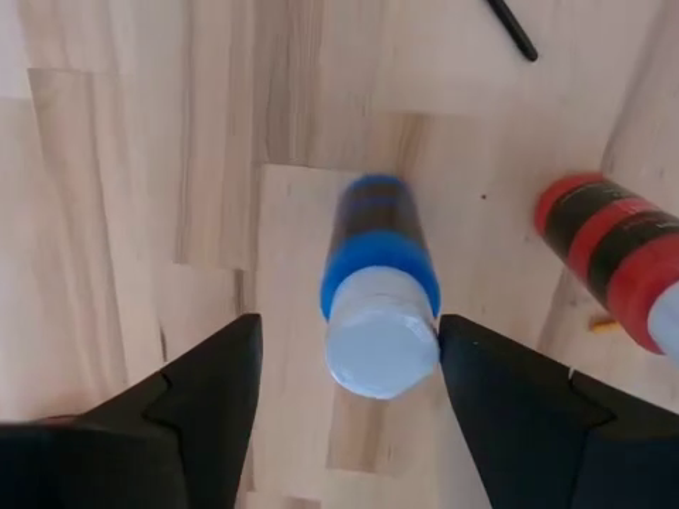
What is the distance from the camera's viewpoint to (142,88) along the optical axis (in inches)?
6.99

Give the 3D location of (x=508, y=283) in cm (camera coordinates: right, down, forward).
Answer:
(7.5, 1.3, 20.9)

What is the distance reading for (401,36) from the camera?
0.551ft

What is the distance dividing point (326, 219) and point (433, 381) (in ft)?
0.331

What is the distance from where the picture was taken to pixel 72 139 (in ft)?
0.612

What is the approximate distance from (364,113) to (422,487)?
0.212 meters

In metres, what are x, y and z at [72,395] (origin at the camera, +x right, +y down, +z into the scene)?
(-0.150, 0.079, 0.247)

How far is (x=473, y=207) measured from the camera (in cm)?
19.4

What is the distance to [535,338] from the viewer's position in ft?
0.724

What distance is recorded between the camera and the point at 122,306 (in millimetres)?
221

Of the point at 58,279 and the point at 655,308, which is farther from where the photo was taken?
the point at 58,279

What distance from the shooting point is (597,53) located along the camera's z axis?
0.169 m

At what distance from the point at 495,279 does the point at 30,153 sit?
0.211 metres

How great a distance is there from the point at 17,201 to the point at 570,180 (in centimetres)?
23.8

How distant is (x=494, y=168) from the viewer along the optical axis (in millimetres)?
188

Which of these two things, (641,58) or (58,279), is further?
(58,279)

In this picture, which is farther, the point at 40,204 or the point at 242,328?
the point at 40,204

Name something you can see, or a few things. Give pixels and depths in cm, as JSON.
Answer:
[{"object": "red paint bottle", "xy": [641, 269], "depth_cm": 12.9}, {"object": "blue paint bottle", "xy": [378, 284], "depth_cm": 11.0}]
